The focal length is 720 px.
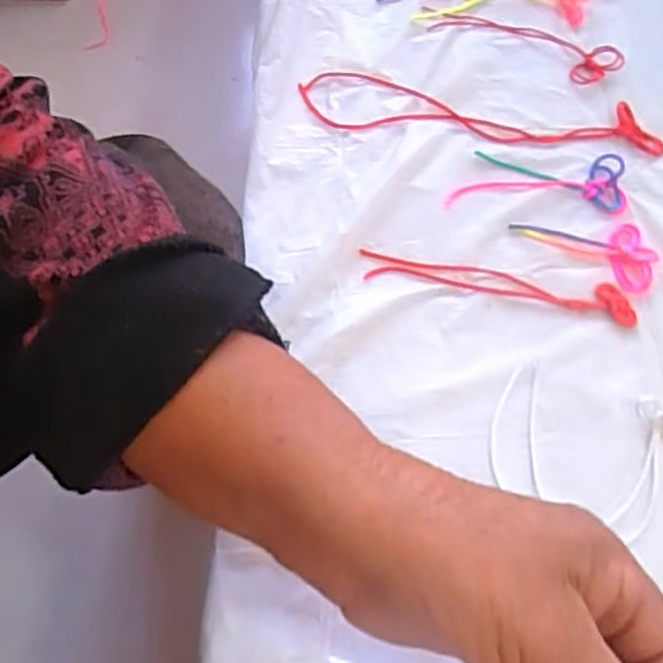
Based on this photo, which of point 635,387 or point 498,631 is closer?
point 498,631

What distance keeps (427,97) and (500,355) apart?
16.8 centimetres

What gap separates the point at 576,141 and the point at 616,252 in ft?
0.253

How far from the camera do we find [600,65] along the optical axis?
42.5 cm

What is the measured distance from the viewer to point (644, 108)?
41.7 cm

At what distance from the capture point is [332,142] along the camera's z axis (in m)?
0.418

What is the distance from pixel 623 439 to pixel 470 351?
0.282ft

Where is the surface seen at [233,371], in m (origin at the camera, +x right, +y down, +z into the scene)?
(-0.031, 0.012, 0.245)

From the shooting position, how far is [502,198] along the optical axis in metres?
0.400

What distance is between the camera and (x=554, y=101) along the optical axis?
42.2cm

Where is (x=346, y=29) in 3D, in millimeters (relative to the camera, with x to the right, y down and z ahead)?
(10, -199, 448)

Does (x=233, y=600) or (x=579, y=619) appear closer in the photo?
(x=579, y=619)

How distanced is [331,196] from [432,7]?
16.0cm

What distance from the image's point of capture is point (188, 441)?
9.58 inches

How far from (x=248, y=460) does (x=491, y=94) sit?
295 millimetres

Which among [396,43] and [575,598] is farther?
[396,43]

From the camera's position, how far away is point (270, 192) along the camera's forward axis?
40.8 cm

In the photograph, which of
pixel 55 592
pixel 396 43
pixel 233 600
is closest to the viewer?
pixel 233 600

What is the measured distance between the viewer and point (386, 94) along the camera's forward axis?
0.427m

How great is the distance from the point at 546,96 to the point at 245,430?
0.304 meters

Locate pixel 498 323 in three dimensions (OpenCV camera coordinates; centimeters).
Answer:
(9.0, -0.6, 37.7)

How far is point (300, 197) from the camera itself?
0.405 metres

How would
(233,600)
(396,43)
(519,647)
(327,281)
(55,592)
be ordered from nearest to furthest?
(519,647), (233,600), (327,281), (396,43), (55,592)
